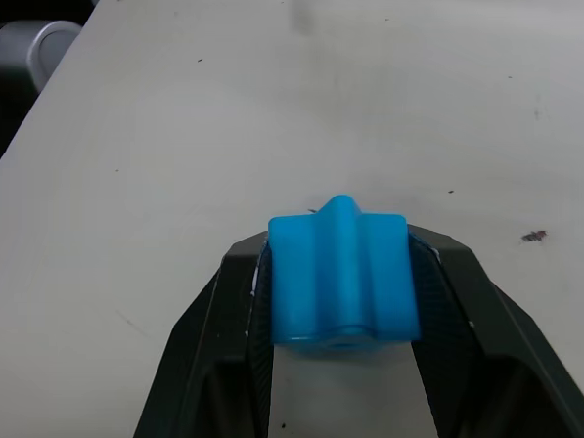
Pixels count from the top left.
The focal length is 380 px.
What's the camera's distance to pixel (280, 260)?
Approx. 3.3 inches

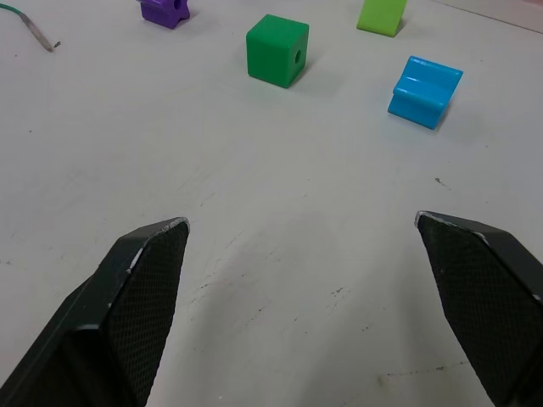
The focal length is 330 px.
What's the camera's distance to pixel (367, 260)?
Approx. 5.5 inches

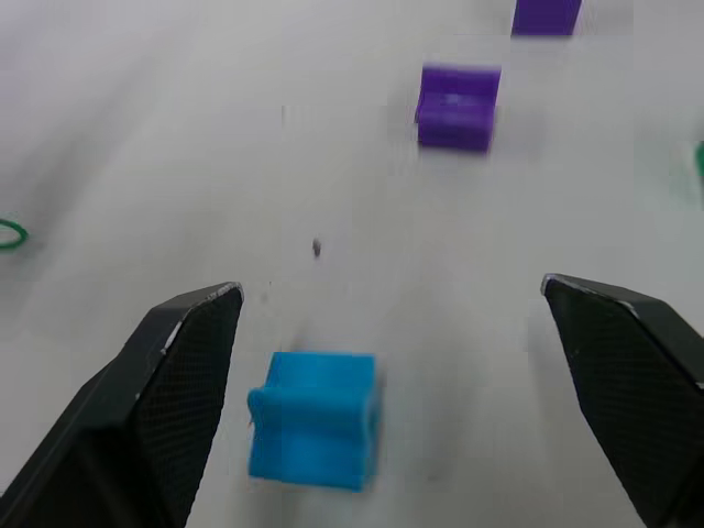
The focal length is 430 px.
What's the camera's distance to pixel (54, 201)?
Approx. 8.2 inches

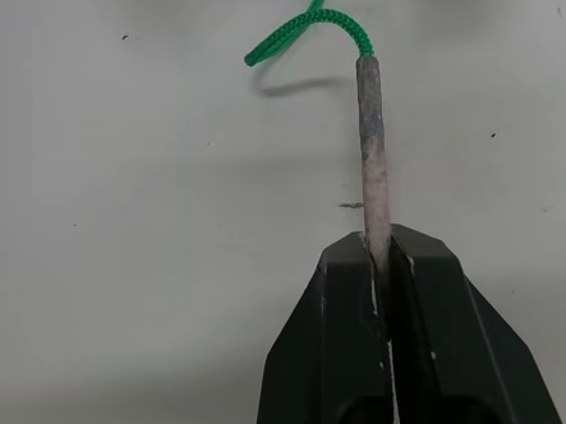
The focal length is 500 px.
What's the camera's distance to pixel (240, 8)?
Approx. 5.2 inches

